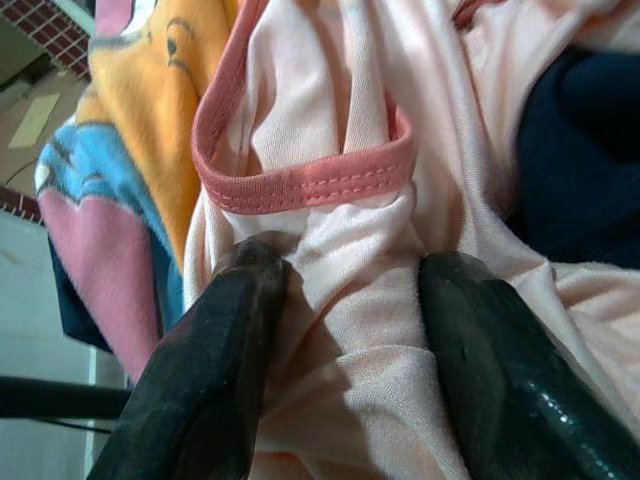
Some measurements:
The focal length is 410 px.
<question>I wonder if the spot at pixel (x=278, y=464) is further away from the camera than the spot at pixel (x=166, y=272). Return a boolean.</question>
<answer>false</answer>
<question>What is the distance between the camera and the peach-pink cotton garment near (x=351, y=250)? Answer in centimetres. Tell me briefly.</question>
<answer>It's roughly 9.1 centimeters from the lens.</answer>
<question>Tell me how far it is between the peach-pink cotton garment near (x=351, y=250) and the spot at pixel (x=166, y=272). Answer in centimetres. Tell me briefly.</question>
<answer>~5.6 centimeters</answer>
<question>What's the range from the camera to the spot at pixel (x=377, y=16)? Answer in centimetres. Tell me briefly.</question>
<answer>Its depth is about 11.1 centimeters.</answer>
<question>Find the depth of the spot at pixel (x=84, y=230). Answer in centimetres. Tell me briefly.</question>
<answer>Approximately 12.0 centimeters.</answer>
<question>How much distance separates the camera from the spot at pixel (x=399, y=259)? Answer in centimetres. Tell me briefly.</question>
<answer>Maybe 9.5 centimeters.</answer>
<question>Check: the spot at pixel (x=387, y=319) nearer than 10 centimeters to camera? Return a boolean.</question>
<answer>true</answer>
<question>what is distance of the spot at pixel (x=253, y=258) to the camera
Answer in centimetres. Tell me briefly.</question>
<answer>9.2 centimeters or so.</answer>
